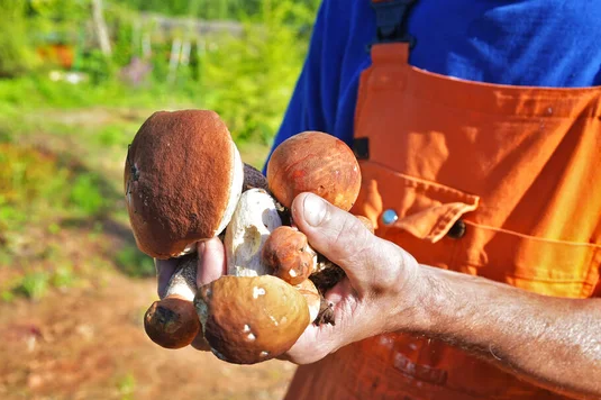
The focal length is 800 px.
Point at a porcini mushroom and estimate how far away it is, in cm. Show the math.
Position in the image: (251, 292)
Opposite edges: (251, 362), (253, 189)
Apparent size = sqrt((253 - 251)^2 + (362 - 189)^2) = 173 px
Actual size: about 8.9 cm
Depth = focal length * actual size / apparent size = 800 * 8.9 / 173 = 41.2 cm
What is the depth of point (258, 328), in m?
0.41
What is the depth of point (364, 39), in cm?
60.6
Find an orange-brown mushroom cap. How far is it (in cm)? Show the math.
Position in the image: (181, 181)
Opposite edges: (162, 257), (198, 110)
Apparent size = sqrt((198 - 162)^2 + (257 - 110)^2) = 151 px
Actual size: about 8.8 cm
Depth = focal length * actual size / apparent size = 800 * 8.8 / 151 = 46.6 cm
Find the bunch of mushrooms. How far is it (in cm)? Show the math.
Position in the image: (248, 227)
Opposite edges: (194, 110), (273, 357)
Apparent size = sqrt((273 - 194)^2 + (357 - 110)^2) = 259 px
Actual size: about 15.0 cm
Depth = focal length * actual size / apparent size = 800 * 15.0 / 259 = 46.3 cm
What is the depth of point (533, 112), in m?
0.51
